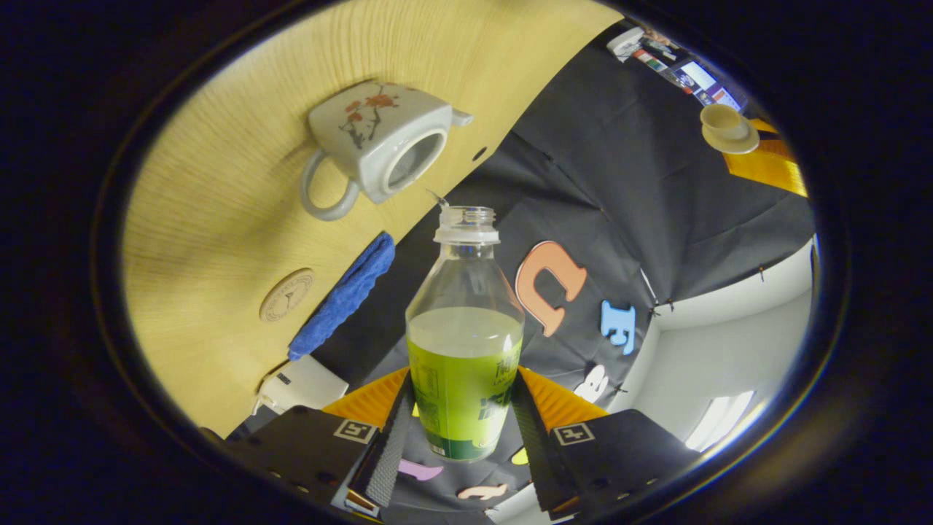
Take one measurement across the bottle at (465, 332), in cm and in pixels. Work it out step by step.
True size: about 5.6 cm
Opposite edges: (406, 326), (521, 339)
Apparent size = sqrt((521 - 406)^2 + (339 - 326)^2) = 116 px
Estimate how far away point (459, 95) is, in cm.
22.5
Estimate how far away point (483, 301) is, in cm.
10.4
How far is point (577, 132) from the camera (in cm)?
62.5
